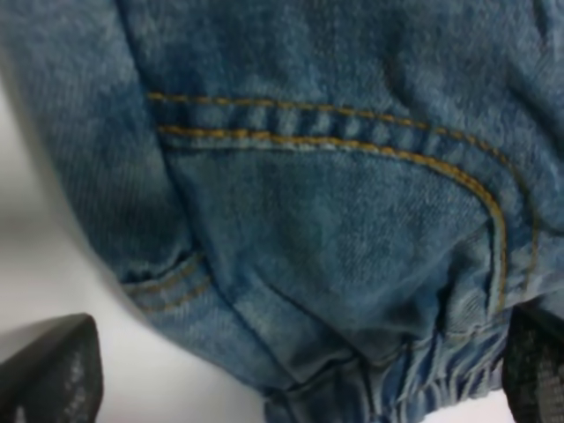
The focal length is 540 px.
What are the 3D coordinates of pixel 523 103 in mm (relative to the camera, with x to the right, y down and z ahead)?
(46, -21, 103)

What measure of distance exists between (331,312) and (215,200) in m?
0.045

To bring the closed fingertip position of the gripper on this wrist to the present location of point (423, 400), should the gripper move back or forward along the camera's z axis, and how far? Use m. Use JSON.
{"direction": "forward", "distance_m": 0.045}

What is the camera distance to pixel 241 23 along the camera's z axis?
0.293ft

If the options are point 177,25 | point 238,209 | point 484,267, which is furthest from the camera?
point 484,267

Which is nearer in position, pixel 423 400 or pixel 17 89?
pixel 17 89

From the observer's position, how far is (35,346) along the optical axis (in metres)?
0.099

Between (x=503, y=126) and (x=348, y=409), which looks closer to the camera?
(x=503, y=126)

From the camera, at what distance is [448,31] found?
0.094 m

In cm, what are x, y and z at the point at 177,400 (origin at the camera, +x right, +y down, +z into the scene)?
(-2.9, 5.1, 14.7)

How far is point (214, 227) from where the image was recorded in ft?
0.363

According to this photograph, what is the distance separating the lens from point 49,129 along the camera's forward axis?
0.094 meters

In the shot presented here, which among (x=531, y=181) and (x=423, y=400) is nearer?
(x=531, y=181)

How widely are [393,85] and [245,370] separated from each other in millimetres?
78

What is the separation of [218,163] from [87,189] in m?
0.024

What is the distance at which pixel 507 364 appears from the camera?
11.9 cm

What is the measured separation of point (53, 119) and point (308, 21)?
0.153 ft

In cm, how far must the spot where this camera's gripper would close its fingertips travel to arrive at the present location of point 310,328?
1.6

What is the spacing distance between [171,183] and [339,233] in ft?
0.126

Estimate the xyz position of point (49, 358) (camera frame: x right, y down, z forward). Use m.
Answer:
(-0.041, 0.026, 0.095)

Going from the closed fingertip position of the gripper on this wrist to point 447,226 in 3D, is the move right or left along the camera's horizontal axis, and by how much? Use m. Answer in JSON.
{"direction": "right", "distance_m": 0.035}

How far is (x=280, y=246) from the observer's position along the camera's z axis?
0.119 meters

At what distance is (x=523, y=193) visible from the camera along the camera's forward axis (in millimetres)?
118

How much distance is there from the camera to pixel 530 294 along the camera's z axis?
0.148 m

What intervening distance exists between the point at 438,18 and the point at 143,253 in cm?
6.9

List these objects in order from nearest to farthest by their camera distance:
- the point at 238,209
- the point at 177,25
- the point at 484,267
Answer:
1. the point at 177,25
2. the point at 238,209
3. the point at 484,267

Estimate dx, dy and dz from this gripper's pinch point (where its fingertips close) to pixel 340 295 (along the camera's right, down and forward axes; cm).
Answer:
(1.1, -1.0, 1.0)
